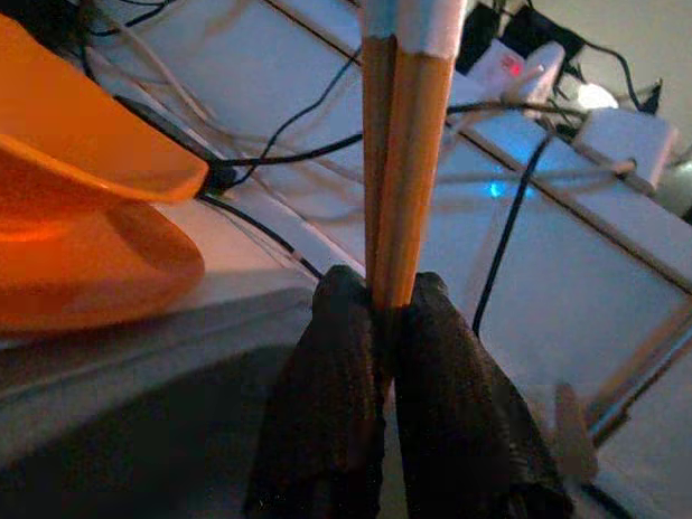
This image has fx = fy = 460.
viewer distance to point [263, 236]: 17.1 inches.
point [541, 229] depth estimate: 15.6 inches.
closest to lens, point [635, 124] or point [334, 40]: Point [635, 124].
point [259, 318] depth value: 11.3 inches.
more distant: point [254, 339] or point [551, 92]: Point [551, 92].
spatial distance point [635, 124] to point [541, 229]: 4.2 inches.
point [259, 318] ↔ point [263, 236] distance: 6.4 inches.
